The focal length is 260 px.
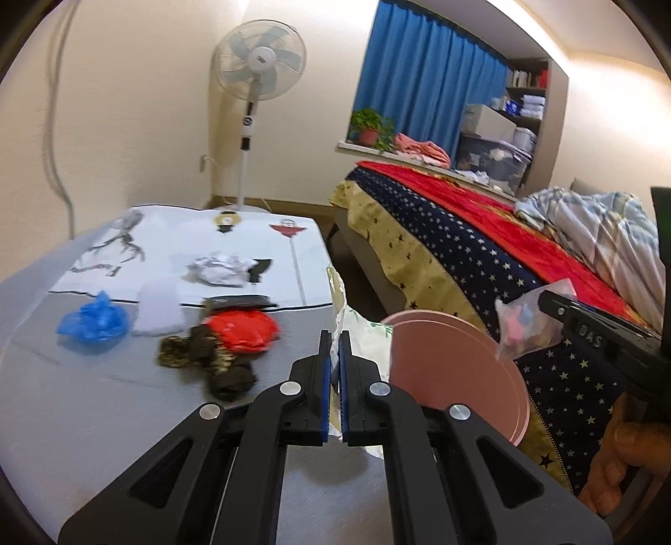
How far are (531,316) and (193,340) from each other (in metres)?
0.302

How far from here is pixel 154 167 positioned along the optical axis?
0.582 meters

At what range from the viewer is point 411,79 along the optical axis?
69.89 inches

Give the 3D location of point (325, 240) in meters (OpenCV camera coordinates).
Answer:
(-0.057, -0.180, 1.404)

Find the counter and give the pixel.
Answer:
(84,411)

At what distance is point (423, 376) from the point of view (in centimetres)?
42.0

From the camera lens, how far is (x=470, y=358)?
367mm

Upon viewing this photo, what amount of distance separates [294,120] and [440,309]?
1357 mm

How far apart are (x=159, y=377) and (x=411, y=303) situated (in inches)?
18.72

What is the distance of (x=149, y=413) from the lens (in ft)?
0.519

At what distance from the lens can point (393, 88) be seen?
181.8 centimetres

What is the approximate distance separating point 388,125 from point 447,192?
1338 mm

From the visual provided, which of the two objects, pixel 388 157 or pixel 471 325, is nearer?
pixel 471 325

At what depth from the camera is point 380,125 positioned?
5.348ft

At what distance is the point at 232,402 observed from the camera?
19.7 cm

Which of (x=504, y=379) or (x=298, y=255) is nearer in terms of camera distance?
(x=504, y=379)

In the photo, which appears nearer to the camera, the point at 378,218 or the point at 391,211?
the point at 391,211

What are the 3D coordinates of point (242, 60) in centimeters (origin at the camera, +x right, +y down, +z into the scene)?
(-41.6, -95.5, 80.2)
